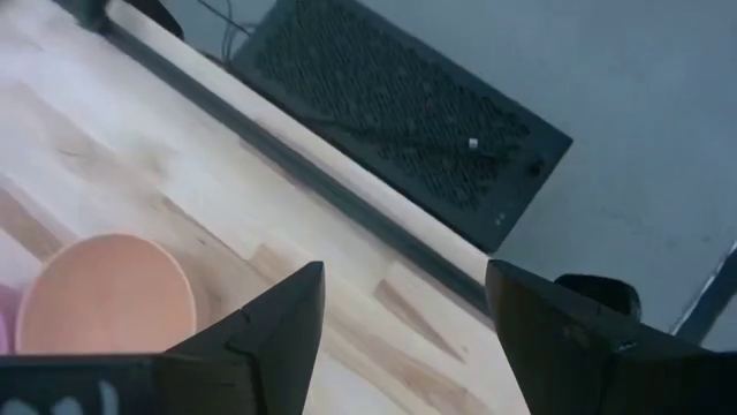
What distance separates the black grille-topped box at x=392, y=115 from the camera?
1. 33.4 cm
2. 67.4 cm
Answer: 2. 67.4 cm
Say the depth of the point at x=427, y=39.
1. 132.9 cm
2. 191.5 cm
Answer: 1. 132.9 cm
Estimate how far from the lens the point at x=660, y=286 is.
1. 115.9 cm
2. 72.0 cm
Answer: 1. 115.9 cm
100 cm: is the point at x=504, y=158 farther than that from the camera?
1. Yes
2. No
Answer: 2. No
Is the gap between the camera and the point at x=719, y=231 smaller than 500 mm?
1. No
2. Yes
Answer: 1. No
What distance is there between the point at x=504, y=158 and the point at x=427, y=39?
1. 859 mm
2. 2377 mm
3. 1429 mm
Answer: 1. 859 mm
